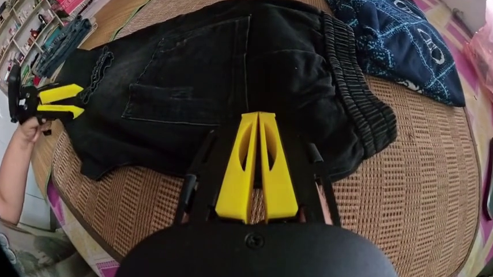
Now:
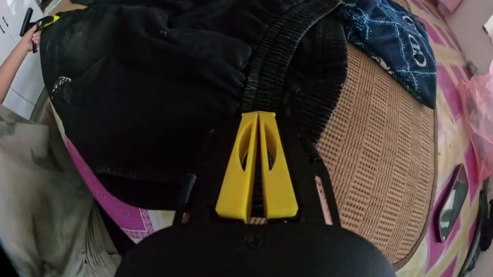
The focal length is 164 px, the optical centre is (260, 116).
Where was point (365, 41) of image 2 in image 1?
[388, 69]
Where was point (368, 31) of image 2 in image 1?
[390, 57]
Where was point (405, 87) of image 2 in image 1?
[436, 100]
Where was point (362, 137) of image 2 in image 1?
[418, 194]
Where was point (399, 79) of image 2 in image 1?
[429, 94]
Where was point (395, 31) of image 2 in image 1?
[408, 36]
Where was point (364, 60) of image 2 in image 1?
[392, 88]
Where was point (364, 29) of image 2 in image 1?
[386, 56]
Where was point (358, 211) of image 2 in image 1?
[424, 259]
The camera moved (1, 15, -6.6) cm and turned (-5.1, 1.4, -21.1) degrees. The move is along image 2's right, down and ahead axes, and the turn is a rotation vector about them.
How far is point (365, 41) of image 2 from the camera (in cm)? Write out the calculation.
In image 1: (388, 69)
Lens distortion: too large to triangulate
Depth by eye ≈ 30.3 cm
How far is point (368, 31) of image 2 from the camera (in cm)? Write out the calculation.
In image 1: (390, 57)
Lens distortion: too large to triangulate
Depth by eye ≈ 29.0 cm
